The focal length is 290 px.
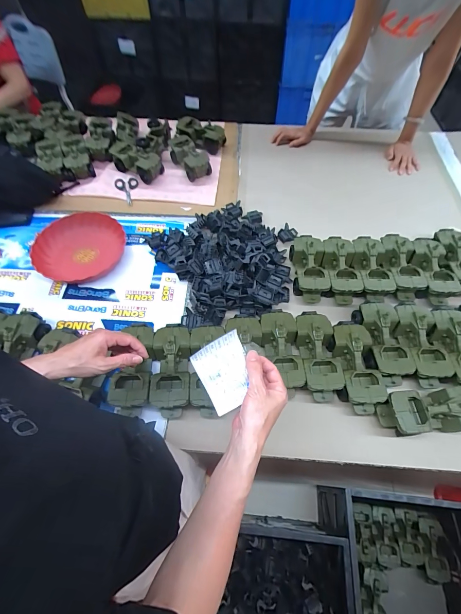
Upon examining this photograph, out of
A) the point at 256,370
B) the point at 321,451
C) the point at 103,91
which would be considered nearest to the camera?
the point at 256,370

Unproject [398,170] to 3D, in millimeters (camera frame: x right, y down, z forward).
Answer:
(586, -476, 1003)

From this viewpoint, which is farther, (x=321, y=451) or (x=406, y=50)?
(x=406, y=50)

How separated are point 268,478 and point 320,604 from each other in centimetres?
39.9

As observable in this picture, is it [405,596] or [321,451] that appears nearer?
[321,451]

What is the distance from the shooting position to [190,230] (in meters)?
0.789

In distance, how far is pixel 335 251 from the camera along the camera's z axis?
2.486ft

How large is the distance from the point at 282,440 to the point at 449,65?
3.956ft

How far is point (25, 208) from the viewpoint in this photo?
837mm

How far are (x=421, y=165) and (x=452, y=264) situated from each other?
19.93 inches

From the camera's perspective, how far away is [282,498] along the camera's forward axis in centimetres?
111.9

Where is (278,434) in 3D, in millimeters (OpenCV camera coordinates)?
(98, 260, 587)

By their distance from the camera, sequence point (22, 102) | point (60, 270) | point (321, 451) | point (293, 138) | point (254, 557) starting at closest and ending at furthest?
1. point (321, 451)
2. point (60, 270)
3. point (254, 557)
4. point (293, 138)
5. point (22, 102)

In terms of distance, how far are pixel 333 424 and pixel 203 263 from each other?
1.571ft

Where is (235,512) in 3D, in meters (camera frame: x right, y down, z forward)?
(0.005, 0.230, 0.322)

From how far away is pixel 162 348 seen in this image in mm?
621

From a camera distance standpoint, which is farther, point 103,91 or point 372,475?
point 103,91

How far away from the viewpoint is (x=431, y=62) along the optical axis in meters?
0.901

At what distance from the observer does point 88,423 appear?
0.283 metres

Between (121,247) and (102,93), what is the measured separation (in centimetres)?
191.5

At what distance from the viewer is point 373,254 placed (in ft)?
2.435

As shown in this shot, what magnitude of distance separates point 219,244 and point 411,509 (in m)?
1.135

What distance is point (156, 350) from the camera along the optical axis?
62.5cm
